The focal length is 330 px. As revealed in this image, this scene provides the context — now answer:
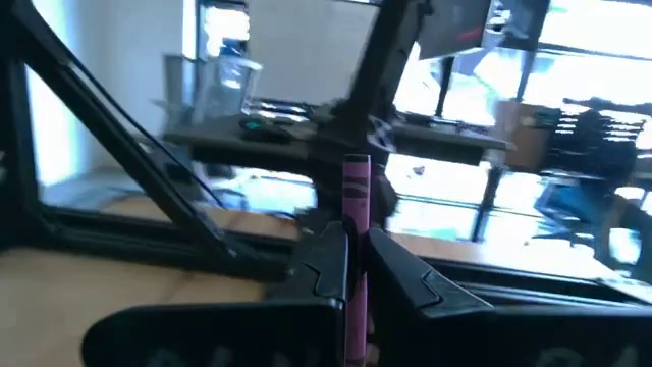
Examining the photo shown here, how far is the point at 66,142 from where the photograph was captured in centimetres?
236.3

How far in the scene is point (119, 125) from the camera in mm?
327

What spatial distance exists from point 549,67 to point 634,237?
5.160ft

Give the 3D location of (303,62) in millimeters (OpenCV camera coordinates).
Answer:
(-244, -988, 2702)

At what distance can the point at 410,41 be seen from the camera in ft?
1.12

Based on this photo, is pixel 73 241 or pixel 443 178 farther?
pixel 443 178

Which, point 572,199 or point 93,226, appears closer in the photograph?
point 93,226

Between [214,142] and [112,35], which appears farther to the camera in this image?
[112,35]

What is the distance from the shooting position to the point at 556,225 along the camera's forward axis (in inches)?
100.71

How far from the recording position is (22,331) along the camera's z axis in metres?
0.25

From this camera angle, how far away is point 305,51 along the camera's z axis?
268.7 cm

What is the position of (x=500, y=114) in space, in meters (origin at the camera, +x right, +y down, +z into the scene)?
(1.016, -0.418, 1.998)

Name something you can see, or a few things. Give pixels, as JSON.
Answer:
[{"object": "single purple crayon", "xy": [356, 254]}]

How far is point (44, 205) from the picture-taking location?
1.194ft

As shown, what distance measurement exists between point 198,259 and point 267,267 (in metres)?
0.08

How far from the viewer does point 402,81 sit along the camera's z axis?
0.36 metres

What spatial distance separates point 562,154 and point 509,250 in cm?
166.4

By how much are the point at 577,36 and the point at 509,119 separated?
166.1cm
